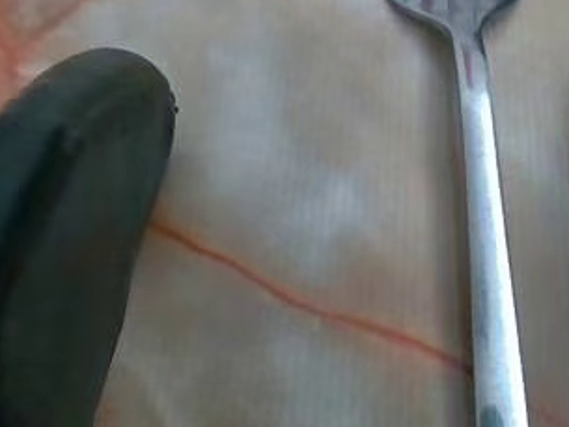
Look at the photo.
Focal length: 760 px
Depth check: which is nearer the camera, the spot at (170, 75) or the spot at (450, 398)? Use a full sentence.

Checking the spot at (170, 75) against the spot at (450, 398), the one with less depth is the spot at (450, 398).

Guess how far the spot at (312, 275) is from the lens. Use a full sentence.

The distance between the lens and the spot at (312, 275) is 10.0 cm.

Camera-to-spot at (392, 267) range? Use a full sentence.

The distance from the camera to the spot at (392, 267) is 9.8 cm.

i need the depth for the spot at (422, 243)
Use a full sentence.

The distance between the lens and the spot at (422, 243) is 9.9 cm.

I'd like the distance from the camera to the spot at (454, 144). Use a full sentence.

The image puts the spot at (454, 144) at a depth of 10.5 cm.

